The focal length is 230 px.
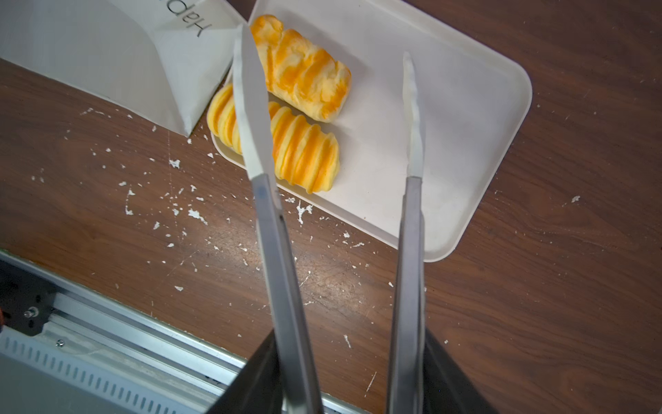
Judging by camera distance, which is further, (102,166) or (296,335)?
(102,166)

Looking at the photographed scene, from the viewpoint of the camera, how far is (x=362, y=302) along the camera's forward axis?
293 mm

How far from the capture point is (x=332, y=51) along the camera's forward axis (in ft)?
0.910

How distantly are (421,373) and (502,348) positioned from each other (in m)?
0.315

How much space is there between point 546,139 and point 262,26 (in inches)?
13.60

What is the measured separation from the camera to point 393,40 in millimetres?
274

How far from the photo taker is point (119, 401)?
0.951ft

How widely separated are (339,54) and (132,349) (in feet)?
1.421

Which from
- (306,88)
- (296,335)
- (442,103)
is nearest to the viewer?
(296,335)

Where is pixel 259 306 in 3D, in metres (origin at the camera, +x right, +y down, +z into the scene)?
(-0.101, 0.118, 0.299)

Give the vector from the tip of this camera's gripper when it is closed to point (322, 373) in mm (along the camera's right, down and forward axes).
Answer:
(-23, 141, 194)

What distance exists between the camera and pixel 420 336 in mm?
68

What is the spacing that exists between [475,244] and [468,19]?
24.6 cm

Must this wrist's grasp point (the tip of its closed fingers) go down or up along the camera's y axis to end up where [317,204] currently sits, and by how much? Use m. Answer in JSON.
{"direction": "up", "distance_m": 0.054}

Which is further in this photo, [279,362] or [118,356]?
[118,356]

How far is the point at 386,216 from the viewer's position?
0.288 m

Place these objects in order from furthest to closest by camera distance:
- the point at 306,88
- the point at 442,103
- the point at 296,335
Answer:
the point at 442,103, the point at 306,88, the point at 296,335

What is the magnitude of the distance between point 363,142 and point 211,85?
0.617 feet

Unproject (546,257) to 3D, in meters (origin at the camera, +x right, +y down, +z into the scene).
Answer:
(0.260, 0.057, 0.287)

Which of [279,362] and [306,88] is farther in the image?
[306,88]

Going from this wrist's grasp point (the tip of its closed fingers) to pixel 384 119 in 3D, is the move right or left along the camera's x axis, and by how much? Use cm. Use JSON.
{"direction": "right", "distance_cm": 5.3}

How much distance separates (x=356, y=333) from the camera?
0.293 metres

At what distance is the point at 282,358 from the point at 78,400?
421 millimetres

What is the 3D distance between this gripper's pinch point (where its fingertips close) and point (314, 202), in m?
0.196

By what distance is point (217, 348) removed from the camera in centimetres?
29.8

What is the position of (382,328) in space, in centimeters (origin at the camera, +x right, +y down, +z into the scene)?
(5.8, 14.2, 29.2)

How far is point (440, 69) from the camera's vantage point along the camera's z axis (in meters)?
0.275
